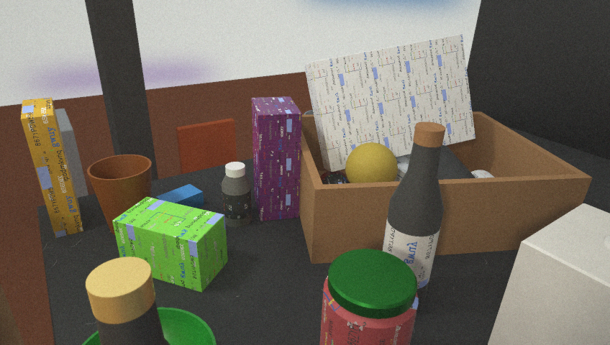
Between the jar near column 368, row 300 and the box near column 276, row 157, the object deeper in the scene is the box.
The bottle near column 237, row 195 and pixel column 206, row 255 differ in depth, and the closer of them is pixel column 206, row 255.
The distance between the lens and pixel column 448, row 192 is 55.2 centimeters.
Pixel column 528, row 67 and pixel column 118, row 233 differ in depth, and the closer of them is pixel column 118, row 233.
